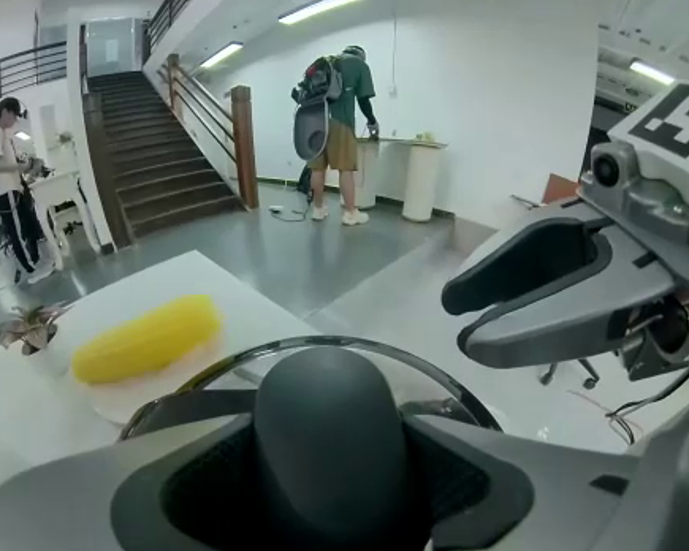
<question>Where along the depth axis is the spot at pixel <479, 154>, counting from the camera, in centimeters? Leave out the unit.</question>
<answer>207</answer>
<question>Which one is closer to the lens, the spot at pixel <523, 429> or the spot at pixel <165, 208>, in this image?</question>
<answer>spot at pixel <523, 429></answer>
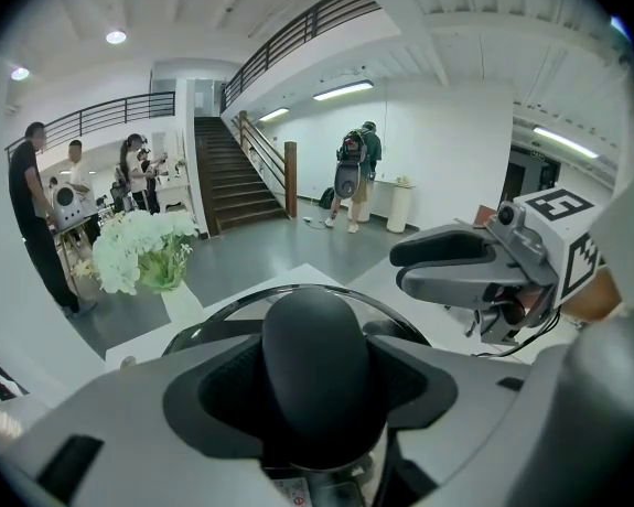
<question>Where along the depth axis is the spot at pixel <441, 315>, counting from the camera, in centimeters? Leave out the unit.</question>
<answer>139</answer>
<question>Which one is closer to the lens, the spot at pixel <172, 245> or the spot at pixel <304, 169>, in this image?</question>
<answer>spot at pixel <172, 245></answer>
